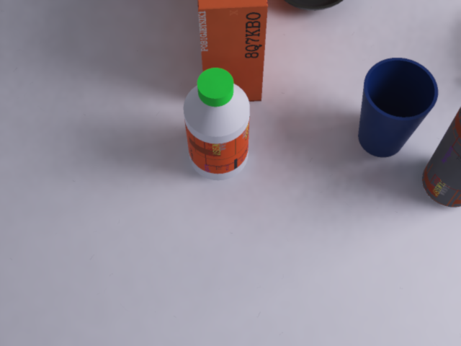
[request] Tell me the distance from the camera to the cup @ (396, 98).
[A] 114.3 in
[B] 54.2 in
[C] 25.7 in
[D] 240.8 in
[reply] [C]
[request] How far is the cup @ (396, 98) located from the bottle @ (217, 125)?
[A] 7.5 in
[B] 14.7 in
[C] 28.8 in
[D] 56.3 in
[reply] [A]
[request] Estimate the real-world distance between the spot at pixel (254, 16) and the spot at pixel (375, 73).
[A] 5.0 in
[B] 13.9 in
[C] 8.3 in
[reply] [A]
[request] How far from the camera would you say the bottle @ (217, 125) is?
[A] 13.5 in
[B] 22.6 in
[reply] [B]
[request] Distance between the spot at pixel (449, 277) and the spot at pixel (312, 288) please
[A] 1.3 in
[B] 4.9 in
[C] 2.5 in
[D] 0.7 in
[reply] [B]
